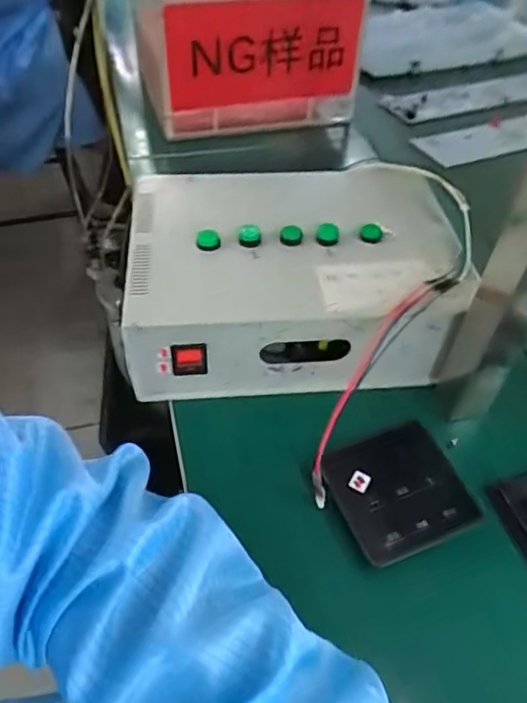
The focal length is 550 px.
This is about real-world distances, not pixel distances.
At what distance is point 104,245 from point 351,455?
31.46 inches

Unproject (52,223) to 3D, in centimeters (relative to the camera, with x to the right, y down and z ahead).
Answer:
(-60.6, -36.5, 158.5)

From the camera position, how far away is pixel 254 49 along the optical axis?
626mm

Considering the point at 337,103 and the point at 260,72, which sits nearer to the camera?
the point at 260,72

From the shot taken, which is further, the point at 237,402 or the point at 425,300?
the point at 237,402

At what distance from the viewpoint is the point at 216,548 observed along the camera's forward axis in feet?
0.910

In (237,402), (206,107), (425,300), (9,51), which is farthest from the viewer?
(9,51)

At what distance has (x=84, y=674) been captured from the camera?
0.242 meters

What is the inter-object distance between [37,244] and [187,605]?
1598 mm

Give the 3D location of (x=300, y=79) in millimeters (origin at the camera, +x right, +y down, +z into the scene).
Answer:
(45, -328, 669)

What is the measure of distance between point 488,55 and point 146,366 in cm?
89.3

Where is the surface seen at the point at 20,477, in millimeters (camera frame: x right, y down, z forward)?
(-114, 59, 260)

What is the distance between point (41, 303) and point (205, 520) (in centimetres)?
165.0

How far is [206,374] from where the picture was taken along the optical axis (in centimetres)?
40.5

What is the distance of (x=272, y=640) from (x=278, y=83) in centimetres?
61.5

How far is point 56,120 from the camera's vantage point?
3.909 feet

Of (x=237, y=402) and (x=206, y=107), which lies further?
(x=206, y=107)

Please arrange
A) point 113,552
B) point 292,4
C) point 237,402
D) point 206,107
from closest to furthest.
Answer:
point 113,552 → point 237,402 → point 292,4 → point 206,107

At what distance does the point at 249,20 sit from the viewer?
59.6cm

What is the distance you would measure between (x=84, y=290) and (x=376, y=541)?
61.04 inches

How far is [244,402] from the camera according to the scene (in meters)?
0.429

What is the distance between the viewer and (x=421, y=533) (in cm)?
33.9

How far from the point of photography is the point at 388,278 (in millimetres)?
395
